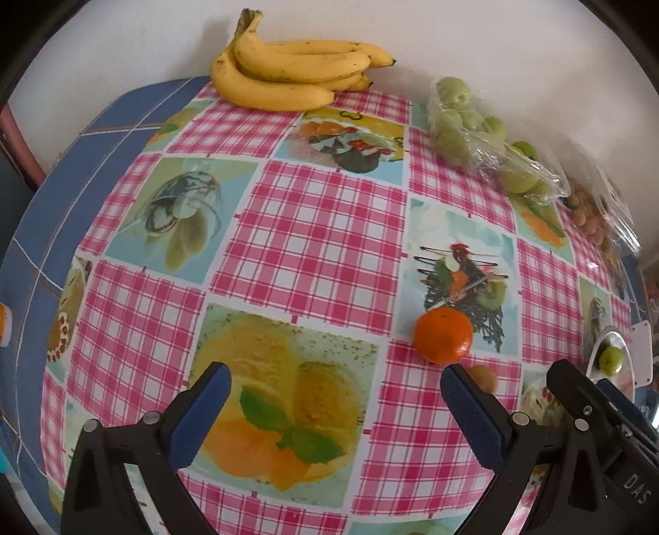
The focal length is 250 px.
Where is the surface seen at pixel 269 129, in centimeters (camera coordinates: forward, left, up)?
(21.3, 6.5, 16.2)

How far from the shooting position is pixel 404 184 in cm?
20.1

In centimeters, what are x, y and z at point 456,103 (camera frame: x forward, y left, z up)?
(19.9, -13.6, 20.7)

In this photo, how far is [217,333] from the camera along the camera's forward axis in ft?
0.48

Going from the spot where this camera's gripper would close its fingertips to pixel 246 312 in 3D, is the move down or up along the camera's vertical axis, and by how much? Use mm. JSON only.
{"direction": "up", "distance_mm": 21}

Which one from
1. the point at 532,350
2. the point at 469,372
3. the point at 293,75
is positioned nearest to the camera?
the point at 469,372

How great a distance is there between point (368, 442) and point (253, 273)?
131 millimetres

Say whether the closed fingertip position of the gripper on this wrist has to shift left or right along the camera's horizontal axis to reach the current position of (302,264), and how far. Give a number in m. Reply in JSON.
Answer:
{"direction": "left", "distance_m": 0.021}

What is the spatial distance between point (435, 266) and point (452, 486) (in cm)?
16.8

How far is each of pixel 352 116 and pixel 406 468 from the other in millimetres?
331

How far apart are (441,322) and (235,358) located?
12.4 centimetres

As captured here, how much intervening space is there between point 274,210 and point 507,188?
0.815 ft

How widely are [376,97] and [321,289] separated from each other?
282mm

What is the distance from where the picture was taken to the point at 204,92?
24.0 centimetres

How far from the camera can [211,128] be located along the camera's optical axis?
0.686ft

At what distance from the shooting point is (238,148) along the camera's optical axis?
198mm

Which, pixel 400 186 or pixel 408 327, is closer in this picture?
pixel 408 327

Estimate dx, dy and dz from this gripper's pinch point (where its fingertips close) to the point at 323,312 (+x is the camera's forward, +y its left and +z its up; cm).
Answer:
(2.8, 0.6, 2.0)

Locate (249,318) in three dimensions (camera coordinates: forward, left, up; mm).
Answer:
(151, 53, -18)

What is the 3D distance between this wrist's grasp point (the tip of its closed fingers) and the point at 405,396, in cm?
5.9

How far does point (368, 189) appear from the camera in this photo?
19.5 cm

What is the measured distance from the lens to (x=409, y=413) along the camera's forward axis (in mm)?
143

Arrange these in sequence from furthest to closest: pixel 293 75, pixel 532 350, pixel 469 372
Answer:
pixel 293 75
pixel 532 350
pixel 469 372

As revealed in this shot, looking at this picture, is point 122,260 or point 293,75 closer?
point 122,260

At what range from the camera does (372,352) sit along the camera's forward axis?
154mm

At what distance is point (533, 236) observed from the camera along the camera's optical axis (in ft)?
0.68
